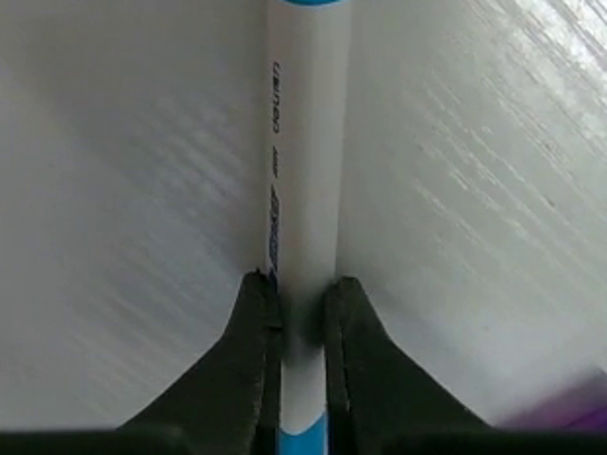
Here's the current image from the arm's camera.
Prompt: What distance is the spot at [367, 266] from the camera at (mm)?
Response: 143mm, roughly.

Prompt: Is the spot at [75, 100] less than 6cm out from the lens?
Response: nope

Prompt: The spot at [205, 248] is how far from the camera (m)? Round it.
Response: Maybe 0.14m.

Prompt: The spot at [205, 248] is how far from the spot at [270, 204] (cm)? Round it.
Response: I get 2cm.

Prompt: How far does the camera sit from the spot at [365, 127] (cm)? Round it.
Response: I'd estimate 13cm.

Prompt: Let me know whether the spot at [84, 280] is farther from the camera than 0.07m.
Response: yep

